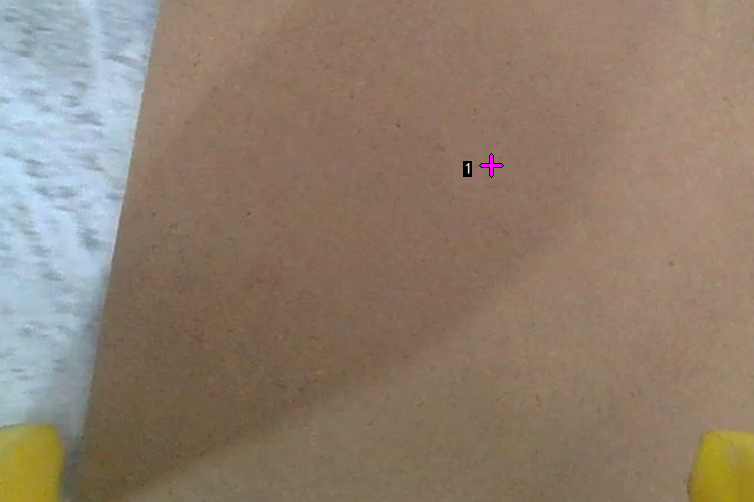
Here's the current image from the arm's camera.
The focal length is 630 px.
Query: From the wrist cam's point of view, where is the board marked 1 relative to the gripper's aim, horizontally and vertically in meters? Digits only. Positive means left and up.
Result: [-0.02, +0.03]
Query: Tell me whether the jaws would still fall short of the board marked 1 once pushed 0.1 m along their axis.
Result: nope
